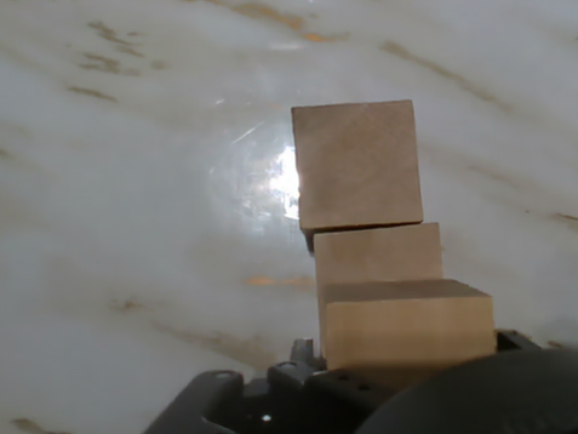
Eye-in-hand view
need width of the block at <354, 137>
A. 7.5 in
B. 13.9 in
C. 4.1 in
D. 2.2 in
D
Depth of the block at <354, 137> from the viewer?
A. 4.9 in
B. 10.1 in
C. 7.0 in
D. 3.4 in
B
